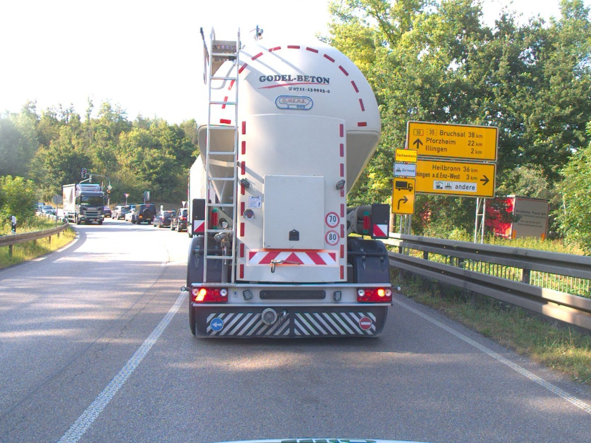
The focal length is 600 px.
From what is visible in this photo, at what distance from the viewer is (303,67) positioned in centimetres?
751

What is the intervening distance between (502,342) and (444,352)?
97cm

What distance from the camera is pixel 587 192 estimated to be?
626 inches

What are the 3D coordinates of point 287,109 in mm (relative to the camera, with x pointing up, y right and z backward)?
(1316, -97, -7338)

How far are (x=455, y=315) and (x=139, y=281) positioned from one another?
301 inches

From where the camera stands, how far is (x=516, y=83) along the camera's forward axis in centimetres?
2459

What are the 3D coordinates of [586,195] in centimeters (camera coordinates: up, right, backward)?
(67, 778, -1593)

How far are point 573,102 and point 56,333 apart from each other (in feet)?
74.9

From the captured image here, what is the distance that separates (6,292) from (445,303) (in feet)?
27.8

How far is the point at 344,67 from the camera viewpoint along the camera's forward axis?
7.66m

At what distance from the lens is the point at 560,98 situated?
77.9ft

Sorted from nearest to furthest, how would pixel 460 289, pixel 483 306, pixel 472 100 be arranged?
pixel 483 306
pixel 460 289
pixel 472 100

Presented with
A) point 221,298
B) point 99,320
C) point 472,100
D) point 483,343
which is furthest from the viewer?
point 472,100

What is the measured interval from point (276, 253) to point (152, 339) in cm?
189

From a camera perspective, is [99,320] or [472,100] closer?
[99,320]

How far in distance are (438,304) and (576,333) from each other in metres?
2.96

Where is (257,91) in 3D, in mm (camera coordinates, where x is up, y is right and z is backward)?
(1538, -470, -7396)

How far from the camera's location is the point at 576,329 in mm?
7792

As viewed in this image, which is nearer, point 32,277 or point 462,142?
point 32,277

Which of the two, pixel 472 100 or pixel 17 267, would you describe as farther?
pixel 472 100

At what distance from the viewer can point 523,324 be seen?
8.04 meters

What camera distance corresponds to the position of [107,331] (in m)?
7.85

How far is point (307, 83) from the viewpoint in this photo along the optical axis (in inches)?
290
